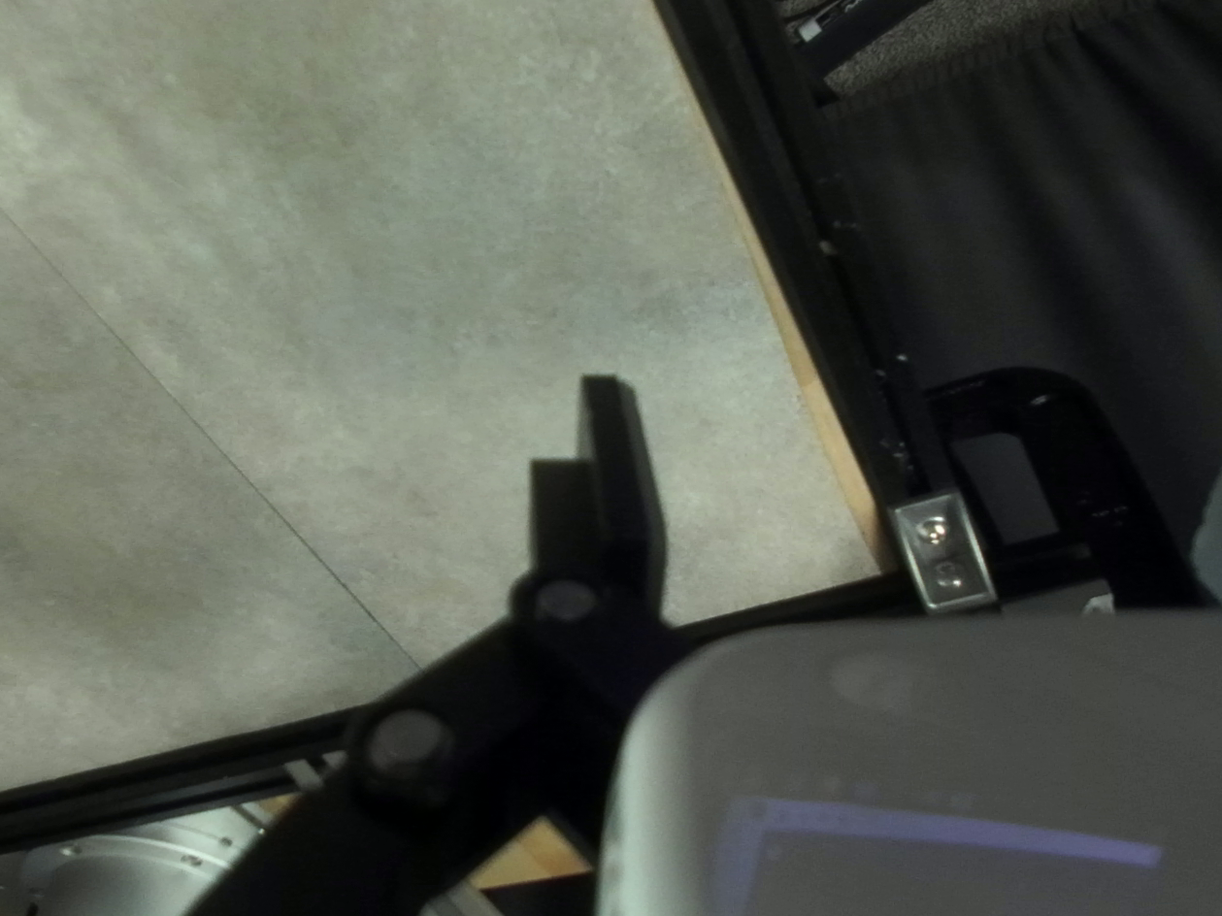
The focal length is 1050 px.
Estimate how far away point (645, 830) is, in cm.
7.1
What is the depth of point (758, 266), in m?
0.253
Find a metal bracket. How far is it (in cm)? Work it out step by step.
Pixel: (941, 546)
Endpoints: (907, 567), (979, 542)
Size in the image = √((979 − 907)² + (567 − 542)²) = 76 px
True size ≈ 2.0 cm
Distance from the camera = focal length × true size ÷ size in the image = 1050 × 2.0 ÷ 76 = 27.6 cm
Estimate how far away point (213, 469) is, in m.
0.314
